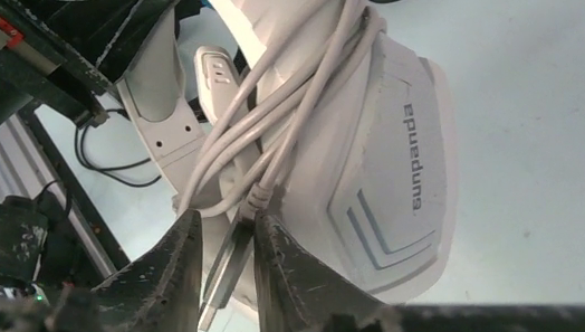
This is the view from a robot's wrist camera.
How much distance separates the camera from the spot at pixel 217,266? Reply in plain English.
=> Somewhere near 162 mm.
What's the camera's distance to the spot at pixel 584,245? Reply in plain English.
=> The depth is 457 mm.
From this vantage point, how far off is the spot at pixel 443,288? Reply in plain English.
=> Depth: 466 mm.
